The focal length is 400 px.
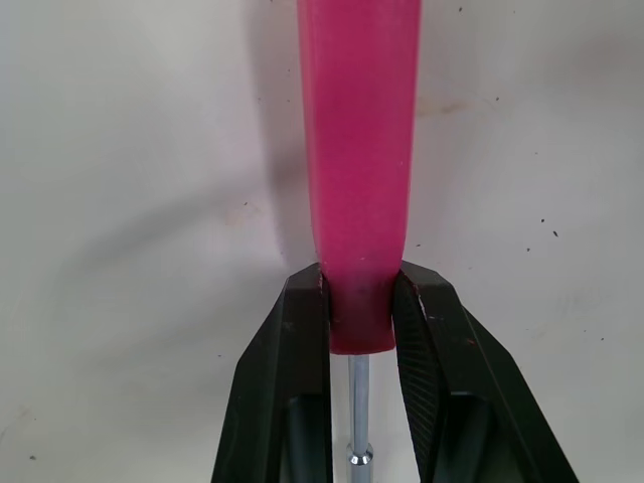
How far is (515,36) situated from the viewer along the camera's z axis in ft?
0.26

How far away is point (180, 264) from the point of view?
96 mm

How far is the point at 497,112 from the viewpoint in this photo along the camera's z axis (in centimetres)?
8.5

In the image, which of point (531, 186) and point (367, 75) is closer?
point (367, 75)

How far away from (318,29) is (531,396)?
6.9cm

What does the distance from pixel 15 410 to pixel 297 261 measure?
9.3 cm

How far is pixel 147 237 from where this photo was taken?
0.09 meters

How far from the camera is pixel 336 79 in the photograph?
0.07 metres

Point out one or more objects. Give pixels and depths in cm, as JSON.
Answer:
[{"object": "screwdriver handle", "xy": [357, 151], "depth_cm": 7.4}]

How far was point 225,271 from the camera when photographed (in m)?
0.10

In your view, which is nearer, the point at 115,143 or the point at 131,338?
the point at 115,143

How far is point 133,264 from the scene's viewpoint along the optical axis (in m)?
0.10

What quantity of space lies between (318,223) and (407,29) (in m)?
0.04

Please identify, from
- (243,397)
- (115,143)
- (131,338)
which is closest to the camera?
(243,397)

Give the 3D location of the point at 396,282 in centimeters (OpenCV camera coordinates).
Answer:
(1.7, 0.9, 8.8)

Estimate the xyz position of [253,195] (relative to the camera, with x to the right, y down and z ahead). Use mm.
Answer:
(-16, -11, 90)

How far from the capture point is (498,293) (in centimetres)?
11.0

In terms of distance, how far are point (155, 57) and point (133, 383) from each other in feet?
0.28
